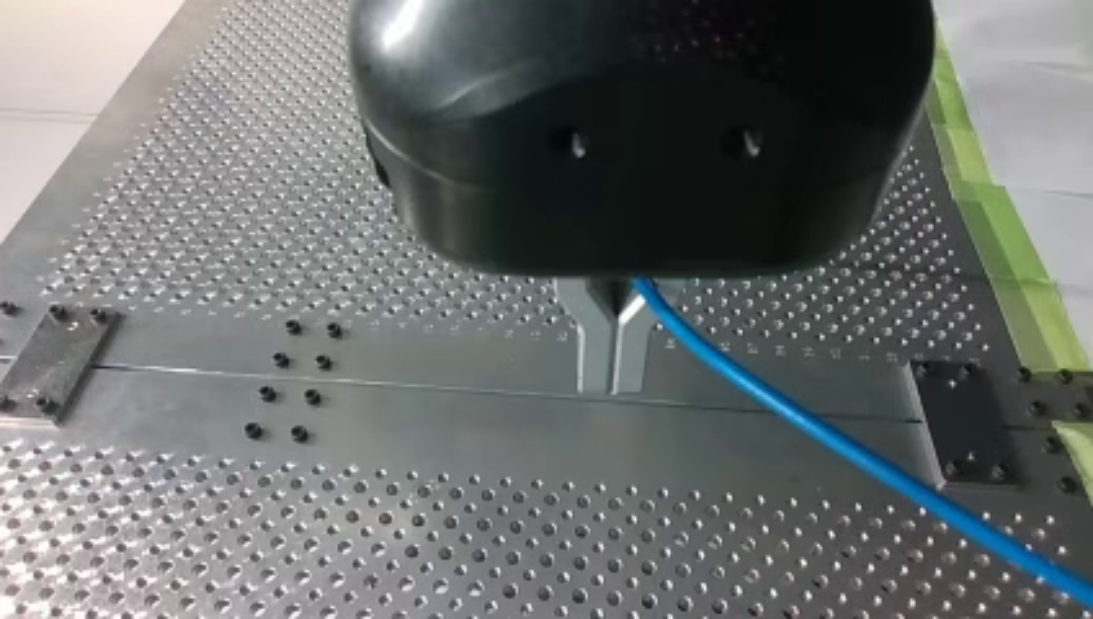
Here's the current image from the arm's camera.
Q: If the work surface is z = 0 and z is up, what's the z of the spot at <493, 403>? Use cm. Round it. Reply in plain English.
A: Relative to the work surface, the height of the spot at <493, 403> is 0 cm.
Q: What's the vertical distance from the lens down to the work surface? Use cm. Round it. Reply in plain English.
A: The camera is 44 cm above the work surface.
